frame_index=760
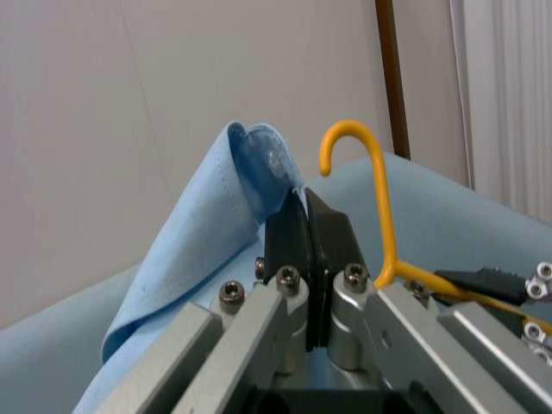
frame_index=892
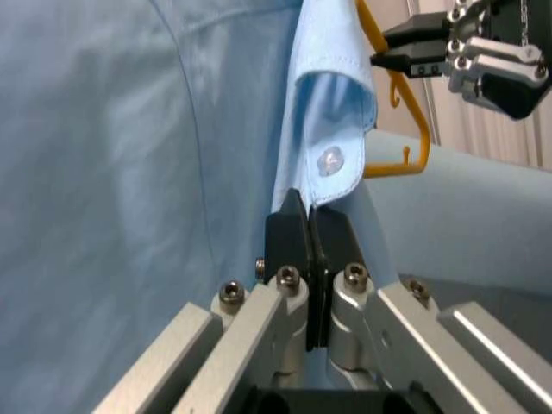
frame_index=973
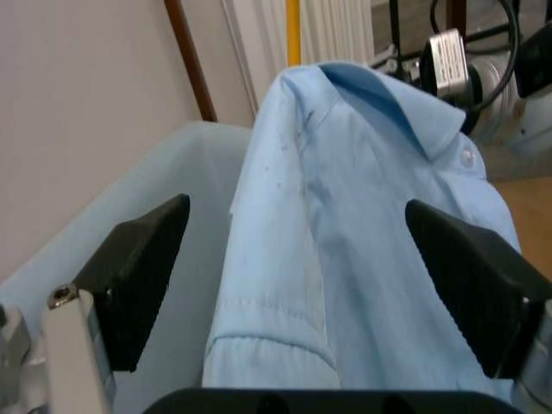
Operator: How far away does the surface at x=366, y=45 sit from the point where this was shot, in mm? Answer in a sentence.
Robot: From where the picture was taken, the surface at x=366, y=45 is about 1037 mm away.
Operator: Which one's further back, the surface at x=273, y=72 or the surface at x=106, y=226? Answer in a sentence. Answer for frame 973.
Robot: Measured from the camera, the farther of the surface at x=273, y=72 and the surface at x=106, y=226 is the surface at x=273, y=72.
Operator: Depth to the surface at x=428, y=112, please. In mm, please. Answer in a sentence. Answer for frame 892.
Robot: Along the camera's viewing axis, the surface at x=428, y=112 is 1093 mm out.
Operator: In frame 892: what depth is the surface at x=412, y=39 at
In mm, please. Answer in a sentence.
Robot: The distance between the camera and the surface at x=412, y=39 comes out to 253 mm.
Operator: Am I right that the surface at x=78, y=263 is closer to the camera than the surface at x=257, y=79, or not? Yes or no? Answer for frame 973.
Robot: yes
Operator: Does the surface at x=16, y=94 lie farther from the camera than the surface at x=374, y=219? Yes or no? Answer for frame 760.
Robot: no
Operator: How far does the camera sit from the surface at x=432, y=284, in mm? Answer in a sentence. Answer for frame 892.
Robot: Looking through the camera, the surface at x=432, y=284 is about 733 mm away.
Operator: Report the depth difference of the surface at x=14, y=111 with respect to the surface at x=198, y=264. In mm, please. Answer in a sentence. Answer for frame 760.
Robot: Relative to the surface at x=198, y=264, the surface at x=14, y=111 is further back by 354 mm.
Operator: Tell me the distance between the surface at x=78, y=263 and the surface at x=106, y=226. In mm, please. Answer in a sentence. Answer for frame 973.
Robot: The straight-line distance between the surface at x=78, y=263 and the surface at x=106, y=226 is 76 mm.
